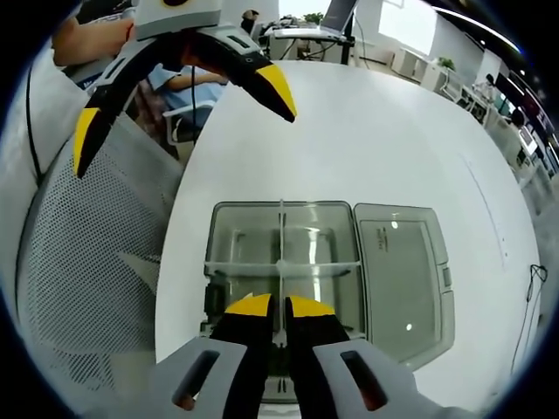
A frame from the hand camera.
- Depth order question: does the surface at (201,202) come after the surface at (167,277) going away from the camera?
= Yes.
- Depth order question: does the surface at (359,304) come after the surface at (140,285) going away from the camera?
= No.
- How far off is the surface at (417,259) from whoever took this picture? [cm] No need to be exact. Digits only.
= 14
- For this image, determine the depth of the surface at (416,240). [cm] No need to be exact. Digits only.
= 15
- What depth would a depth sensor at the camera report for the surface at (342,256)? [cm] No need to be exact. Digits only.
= 16
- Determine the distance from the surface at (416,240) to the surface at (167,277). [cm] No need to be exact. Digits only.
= 27
